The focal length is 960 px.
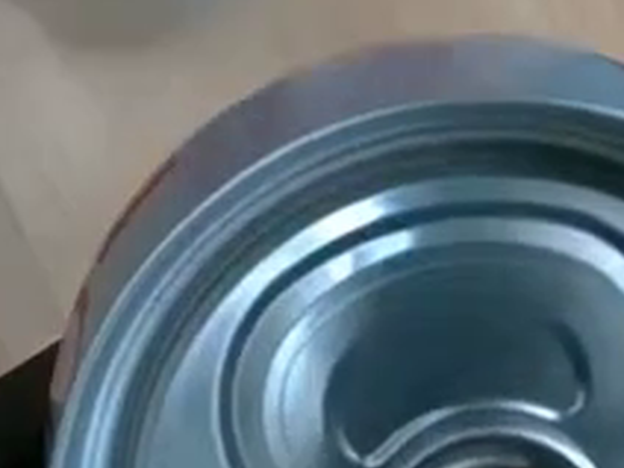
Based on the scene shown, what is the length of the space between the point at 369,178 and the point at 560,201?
15 millimetres

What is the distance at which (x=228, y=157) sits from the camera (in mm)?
71

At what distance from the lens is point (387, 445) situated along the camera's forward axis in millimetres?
73

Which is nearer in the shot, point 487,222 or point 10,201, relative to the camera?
point 487,222

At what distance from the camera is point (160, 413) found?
72 millimetres

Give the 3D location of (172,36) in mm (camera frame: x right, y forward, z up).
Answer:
(-28, 192, 40)

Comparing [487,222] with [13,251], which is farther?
[13,251]

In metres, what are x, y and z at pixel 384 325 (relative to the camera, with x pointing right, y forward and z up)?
(0.006, 0.072, -0.007)

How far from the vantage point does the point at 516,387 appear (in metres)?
0.073

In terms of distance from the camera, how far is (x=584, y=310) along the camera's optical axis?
72 millimetres

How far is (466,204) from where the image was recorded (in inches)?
2.80

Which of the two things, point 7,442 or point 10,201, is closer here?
point 7,442

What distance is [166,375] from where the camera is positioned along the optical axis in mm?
72

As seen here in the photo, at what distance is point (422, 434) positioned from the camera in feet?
0.238

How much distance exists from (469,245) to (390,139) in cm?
1.0

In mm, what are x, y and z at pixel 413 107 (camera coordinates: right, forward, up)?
(7, 69, 9)

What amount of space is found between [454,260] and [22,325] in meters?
0.188

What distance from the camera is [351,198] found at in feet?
0.232
